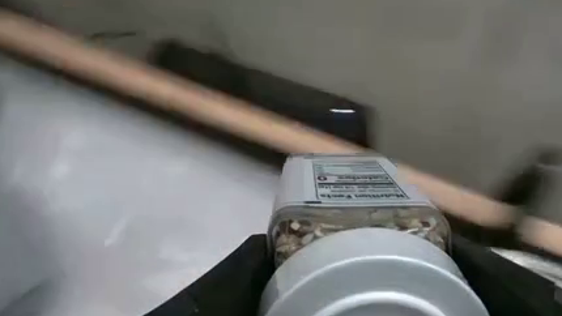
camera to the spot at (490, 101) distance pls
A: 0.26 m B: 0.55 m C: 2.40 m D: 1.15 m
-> D: 1.15 m
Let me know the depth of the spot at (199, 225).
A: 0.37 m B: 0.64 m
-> A: 0.37 m
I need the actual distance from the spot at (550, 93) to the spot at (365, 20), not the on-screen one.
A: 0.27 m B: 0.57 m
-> B: 0.57 m
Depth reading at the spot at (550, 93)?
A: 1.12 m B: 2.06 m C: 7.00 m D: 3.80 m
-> A: 1.12 m
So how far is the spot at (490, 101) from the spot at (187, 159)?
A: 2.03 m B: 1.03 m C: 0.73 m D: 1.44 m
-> B: 1.03 m
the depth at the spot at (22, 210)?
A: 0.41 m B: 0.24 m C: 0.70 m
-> A: 0.41 m
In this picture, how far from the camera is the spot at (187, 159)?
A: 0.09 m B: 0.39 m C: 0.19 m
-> B: 0.39 m
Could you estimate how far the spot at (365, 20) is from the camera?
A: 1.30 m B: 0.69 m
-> A: 1.30 m
